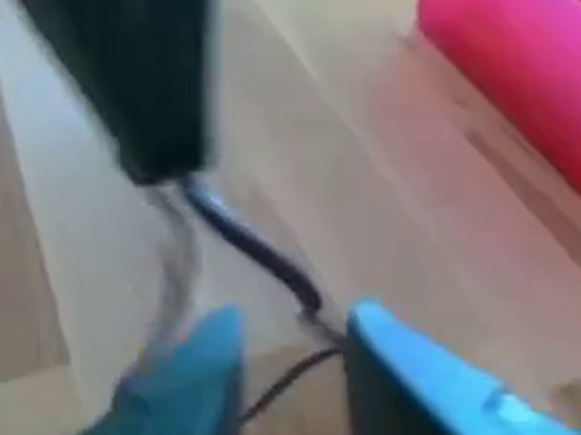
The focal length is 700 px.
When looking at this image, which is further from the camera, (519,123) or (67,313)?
(519,123)

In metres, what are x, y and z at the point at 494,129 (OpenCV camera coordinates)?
(0.086, -0.038, 0.306)

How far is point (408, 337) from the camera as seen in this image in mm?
93

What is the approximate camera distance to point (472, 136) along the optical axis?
0.989 feet

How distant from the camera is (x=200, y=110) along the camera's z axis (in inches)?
3.57

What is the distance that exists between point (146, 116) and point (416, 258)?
181 mm

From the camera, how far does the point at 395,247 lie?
25.8 cm

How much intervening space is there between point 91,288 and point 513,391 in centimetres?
14.1

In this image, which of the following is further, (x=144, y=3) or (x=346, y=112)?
(x=346, y=112)

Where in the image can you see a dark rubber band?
[260, 256]

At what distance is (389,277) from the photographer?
248mm

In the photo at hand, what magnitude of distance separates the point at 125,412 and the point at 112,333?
0.162 m

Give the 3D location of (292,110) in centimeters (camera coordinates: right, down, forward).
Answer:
(0.0, -4.7, 30.4)

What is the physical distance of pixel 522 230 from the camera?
0.268m

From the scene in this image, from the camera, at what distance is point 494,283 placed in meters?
0.250

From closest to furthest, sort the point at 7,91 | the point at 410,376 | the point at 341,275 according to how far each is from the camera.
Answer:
the point at 410,376, the point at 341,275, the point at 7,91

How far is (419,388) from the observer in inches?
3.03

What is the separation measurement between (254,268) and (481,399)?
0.573 ft
